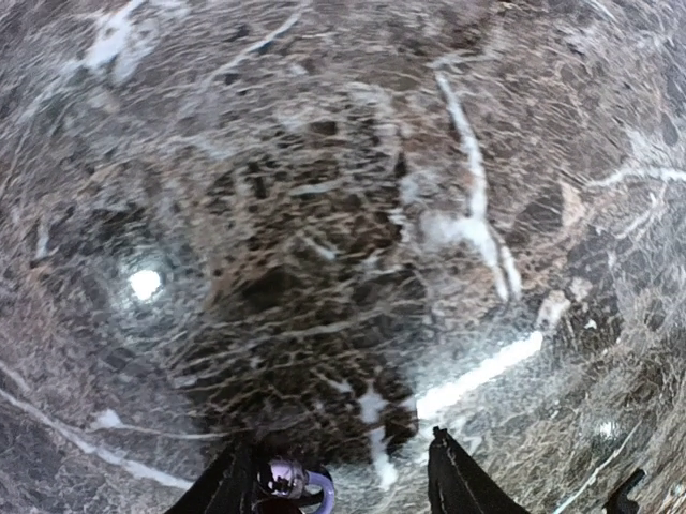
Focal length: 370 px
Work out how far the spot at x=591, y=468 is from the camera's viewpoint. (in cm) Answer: 11.9
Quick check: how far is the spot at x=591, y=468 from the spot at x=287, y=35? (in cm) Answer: 20.5
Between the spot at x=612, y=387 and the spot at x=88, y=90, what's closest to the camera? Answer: spot at x=88, y=90
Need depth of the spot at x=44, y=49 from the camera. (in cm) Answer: 7.6
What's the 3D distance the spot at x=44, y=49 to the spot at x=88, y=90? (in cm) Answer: 2.7
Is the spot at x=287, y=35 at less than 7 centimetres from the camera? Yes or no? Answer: no
